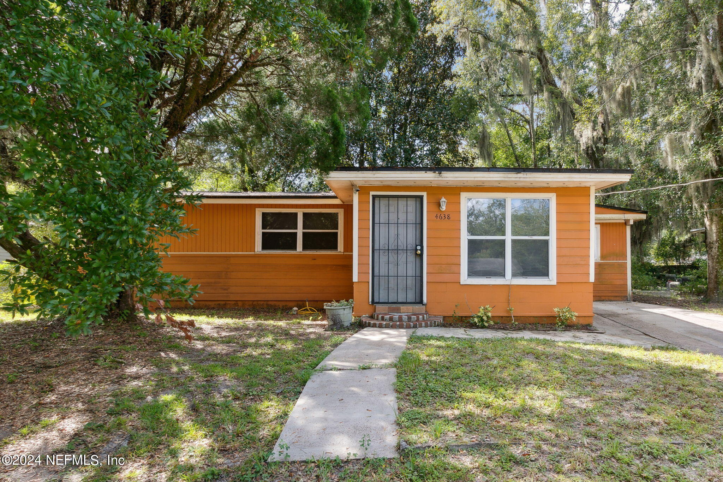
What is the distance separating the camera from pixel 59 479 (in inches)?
90.2

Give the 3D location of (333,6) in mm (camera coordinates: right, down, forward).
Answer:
(-443, -3692, 5980)

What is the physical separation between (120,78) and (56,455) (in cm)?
268

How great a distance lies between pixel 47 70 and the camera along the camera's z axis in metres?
2.35

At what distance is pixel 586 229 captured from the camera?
6.61m

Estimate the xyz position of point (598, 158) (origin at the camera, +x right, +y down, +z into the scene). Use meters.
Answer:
(8.39, -2.93, 13.39)

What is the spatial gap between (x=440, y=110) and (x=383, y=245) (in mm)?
9690

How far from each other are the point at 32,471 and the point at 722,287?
1377 cm

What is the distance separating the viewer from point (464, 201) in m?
6.66

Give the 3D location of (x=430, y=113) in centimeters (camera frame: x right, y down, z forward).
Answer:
(267, -490, 1459)

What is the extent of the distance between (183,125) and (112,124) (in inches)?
178

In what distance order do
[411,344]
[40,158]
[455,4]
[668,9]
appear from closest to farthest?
1. [40,158]
2. [411,344]
3. [668,9]
4. [455,4]

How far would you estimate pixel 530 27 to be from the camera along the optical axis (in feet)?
45.0

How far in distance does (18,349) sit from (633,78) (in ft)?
49.0

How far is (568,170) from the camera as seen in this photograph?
238 inches

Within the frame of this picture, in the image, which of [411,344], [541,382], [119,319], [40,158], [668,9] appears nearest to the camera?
[40,158]

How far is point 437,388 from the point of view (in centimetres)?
341

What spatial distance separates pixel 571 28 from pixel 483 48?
2.87 meters

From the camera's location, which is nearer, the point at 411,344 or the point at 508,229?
the point at 411,344

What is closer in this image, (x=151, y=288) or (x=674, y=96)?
(x=151, y=288)

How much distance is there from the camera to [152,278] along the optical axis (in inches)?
103

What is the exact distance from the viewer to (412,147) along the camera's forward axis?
14680mm

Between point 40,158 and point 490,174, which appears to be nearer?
point 40,158
